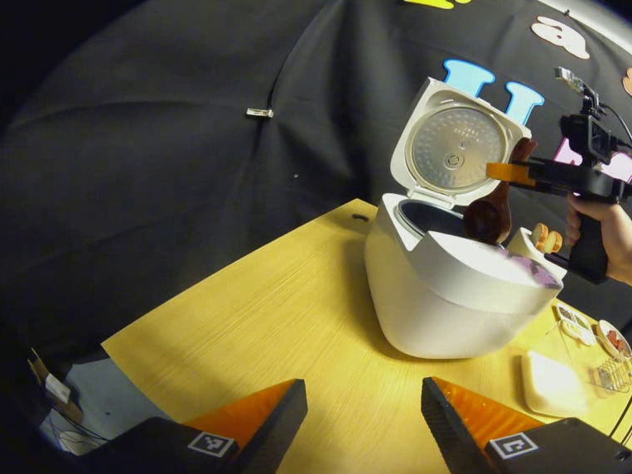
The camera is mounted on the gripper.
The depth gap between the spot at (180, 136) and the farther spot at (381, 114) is 12.1 cm.
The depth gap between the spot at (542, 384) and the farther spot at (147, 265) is 45.0 cm.
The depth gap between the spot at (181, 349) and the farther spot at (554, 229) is 32.9 cm.
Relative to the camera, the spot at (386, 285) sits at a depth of 33.2 cm.
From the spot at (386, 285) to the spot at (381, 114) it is 64.8 cm.
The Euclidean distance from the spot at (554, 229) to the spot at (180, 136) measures 114.0 cm.
